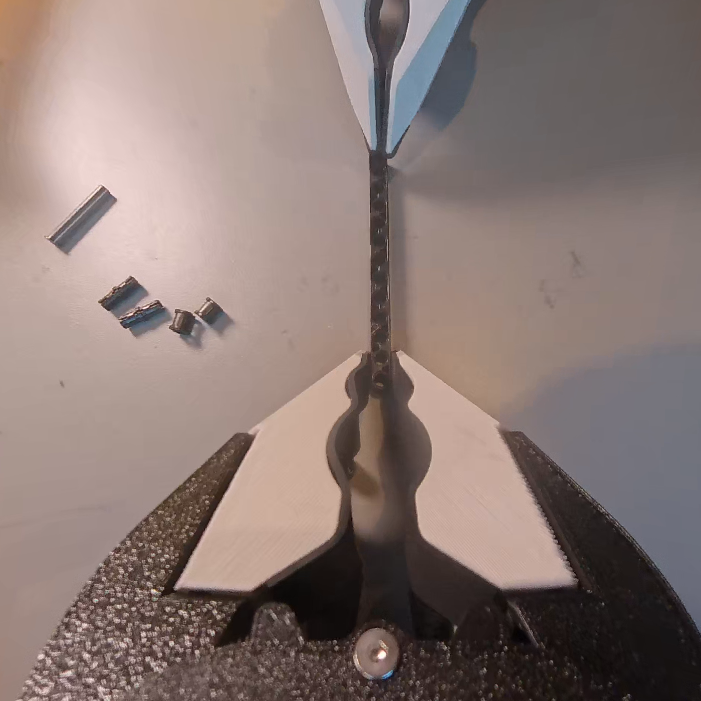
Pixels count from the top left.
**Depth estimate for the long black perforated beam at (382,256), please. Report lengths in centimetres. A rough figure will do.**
16 cm

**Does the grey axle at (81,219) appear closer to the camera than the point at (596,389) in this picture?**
no

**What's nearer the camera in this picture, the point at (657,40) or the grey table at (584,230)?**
the grey table at (584,230)

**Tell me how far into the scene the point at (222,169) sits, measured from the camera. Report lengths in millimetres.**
191 mm

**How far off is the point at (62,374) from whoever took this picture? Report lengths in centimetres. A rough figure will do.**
17 cm

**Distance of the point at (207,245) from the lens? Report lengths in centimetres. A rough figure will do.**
18 cm

